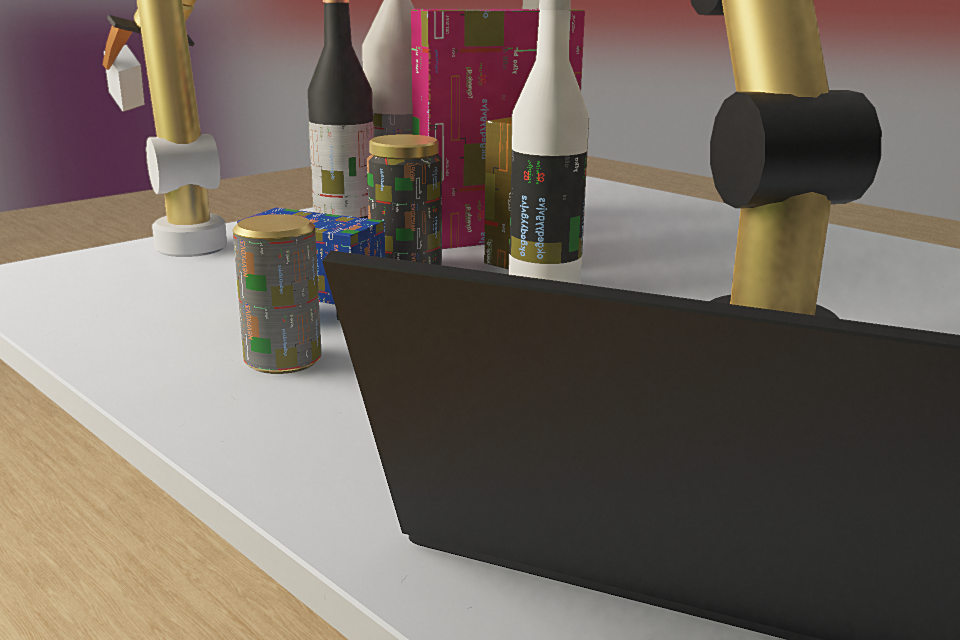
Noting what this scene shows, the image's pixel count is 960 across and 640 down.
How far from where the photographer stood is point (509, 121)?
1020mm

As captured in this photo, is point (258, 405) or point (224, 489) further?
point (258, 405)

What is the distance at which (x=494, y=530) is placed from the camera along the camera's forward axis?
0.502 metres

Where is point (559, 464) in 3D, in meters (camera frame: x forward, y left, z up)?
(0.445, -0.038, -0.069)

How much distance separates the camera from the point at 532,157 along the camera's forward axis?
90.8 cm

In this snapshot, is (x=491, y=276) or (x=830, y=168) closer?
(x=491, y=276)

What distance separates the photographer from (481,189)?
1128mm

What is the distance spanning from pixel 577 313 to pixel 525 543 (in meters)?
0.173

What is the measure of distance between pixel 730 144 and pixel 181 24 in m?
0.650

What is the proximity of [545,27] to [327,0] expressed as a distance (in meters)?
0.297

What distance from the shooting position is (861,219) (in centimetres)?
495.2

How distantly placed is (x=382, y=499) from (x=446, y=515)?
90 mm

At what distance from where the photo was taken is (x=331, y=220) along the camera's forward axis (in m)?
0.959

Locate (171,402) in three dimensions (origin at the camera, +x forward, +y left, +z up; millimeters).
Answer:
(718, 239, -64)

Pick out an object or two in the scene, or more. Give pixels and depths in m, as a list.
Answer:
- bottle (339, 120): 1.070 m
- laptop (667, 446): 0.408 m

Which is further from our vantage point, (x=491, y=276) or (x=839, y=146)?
(x=839, y=146)

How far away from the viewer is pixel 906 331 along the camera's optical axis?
33.1 cm

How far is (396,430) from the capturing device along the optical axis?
18.74 inches
